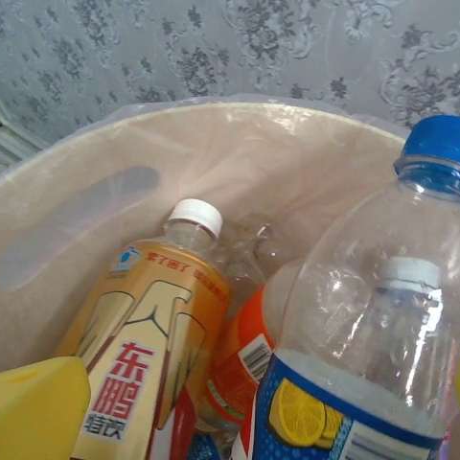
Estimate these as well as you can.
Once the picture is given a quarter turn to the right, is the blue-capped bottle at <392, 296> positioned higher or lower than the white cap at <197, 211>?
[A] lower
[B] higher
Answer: A
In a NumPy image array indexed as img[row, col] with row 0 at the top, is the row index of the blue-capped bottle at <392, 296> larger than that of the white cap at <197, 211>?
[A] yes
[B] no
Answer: A
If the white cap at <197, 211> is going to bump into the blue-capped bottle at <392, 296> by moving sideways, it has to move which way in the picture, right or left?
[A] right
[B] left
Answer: A
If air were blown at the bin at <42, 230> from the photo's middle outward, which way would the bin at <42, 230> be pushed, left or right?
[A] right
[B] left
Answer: B
